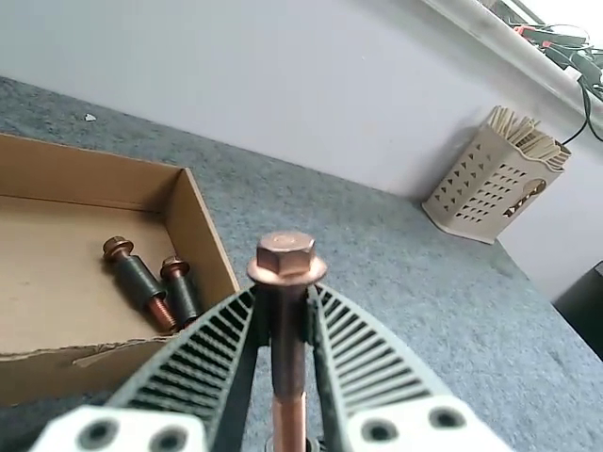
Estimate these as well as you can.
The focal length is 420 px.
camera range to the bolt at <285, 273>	11.5 cm
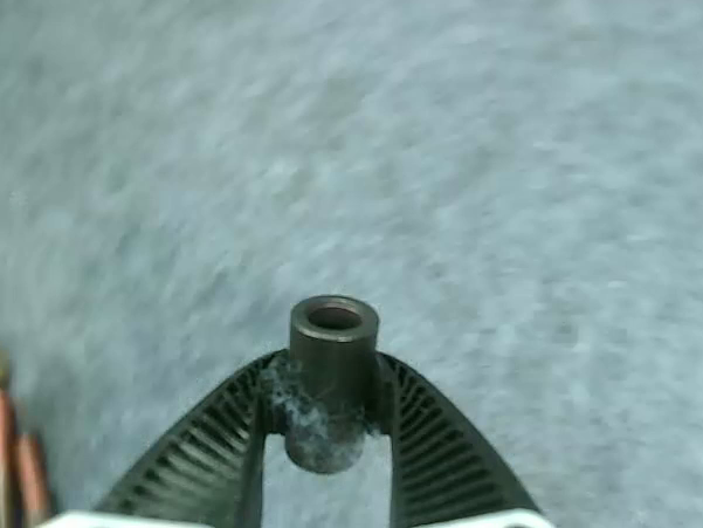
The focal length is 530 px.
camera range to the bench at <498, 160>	16.0 cm
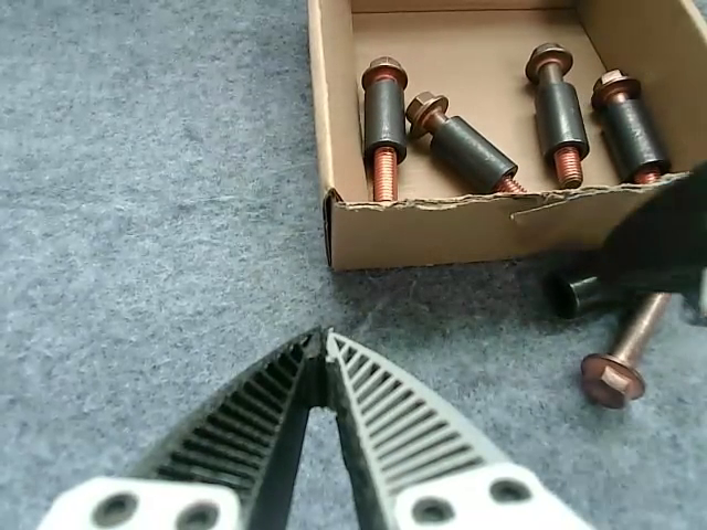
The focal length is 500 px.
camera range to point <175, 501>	7.3 cm
